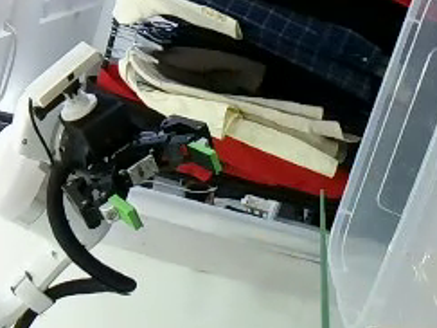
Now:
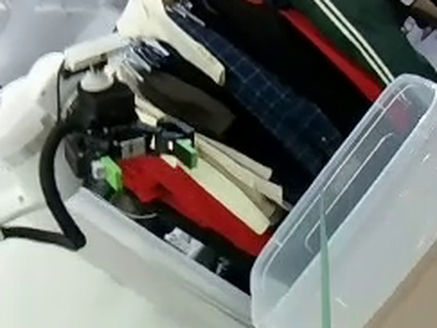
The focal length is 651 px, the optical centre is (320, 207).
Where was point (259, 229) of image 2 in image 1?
[329, 172]
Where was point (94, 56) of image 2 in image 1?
[60, 82]
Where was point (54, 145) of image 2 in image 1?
[58, 195]
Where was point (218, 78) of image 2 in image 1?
[234, 33]
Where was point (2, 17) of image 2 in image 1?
[10, 42]
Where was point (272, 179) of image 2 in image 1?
[325, 117]
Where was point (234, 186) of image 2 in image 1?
[289, 136]
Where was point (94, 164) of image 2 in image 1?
[102, 209]
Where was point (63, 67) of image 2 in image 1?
[32, 106]
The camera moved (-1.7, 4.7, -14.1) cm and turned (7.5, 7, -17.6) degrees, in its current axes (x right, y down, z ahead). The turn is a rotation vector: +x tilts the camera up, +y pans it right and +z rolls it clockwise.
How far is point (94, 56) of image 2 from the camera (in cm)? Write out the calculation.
Match in image 1: (60, 82)
Lens distortion: too large to triangulate
Estimated depth ≈ 70.1 cm
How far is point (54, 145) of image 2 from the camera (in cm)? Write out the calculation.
Match in image 1: (58, 195)
Lens distortion: too large to triangulate
Estimated depth ≈ 73.2 cm
